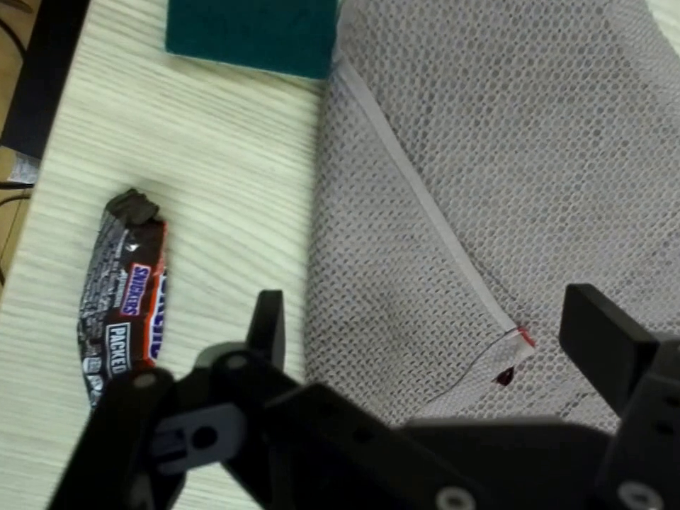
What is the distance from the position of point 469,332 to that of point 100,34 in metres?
0.24

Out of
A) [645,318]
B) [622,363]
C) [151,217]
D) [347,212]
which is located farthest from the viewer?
[645,318]

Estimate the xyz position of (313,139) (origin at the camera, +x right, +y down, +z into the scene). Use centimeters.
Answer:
(-1.3, -5.7, 25.3)

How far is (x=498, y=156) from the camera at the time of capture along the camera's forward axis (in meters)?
0.27

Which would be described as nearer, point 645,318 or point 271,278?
point 271,278

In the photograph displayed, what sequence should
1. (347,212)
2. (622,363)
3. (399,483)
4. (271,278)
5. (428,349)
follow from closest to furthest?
1. (399,483)
2. (622,363)
3. (347,212)
4. (271,278)
5. (428,349)

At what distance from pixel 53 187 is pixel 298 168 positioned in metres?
0.11

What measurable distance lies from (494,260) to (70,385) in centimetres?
23.4

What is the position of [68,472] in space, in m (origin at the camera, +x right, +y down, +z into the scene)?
(-0.043, 0.035, 0.081)

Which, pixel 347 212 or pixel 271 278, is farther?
pixel 271 278

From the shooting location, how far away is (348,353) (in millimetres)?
266

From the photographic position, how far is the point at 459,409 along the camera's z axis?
30.2cm

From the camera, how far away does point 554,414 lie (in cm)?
32.4

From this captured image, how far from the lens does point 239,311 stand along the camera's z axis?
0.887ft

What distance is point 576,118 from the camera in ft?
0.90

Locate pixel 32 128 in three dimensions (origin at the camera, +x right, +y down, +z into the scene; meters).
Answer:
(-0.490, -0.201, 0.807)

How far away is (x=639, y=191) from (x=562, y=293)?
7.0 cm

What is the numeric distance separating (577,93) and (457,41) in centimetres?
7.1

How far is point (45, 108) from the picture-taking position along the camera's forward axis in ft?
2.64

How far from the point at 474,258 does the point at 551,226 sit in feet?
0.15

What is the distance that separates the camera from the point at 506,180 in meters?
0.27

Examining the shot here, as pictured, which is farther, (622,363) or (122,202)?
(122,202)

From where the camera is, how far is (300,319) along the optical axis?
27.9 cm
